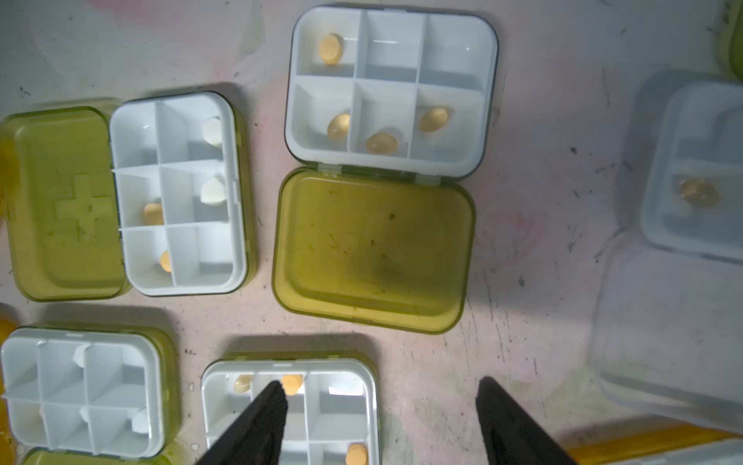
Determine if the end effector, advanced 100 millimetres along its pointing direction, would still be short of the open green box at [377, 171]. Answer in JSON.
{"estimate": false}
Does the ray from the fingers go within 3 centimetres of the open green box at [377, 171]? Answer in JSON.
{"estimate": false}
